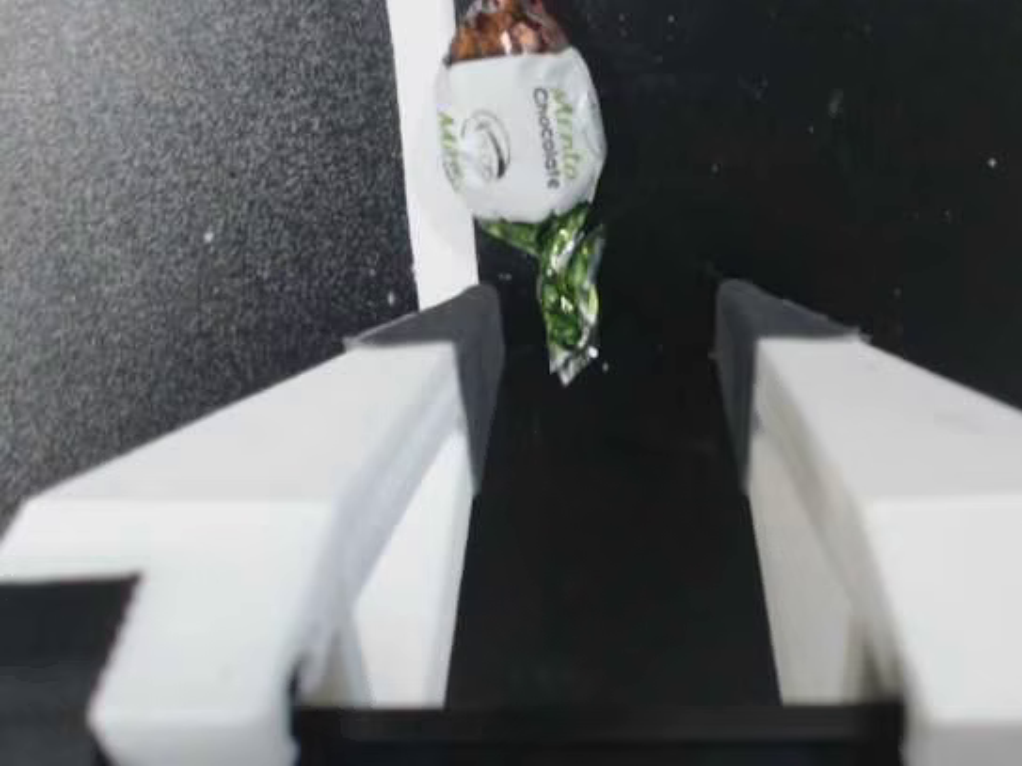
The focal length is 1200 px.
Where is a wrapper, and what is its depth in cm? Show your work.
Location: (520, 121)
Endpoints: (442, 155), (600, 123)
Apparent span = √((600 - 442)² + (155 - 123)²) = 161 px
Actual span ≈ 2.1 cm
Depth = focal length · actual span / apparent span = 1200 · 2.1 / 161 = 15.7 cm
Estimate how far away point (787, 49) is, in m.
0.160
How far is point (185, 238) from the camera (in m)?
0.166
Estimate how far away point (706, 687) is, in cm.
18.0
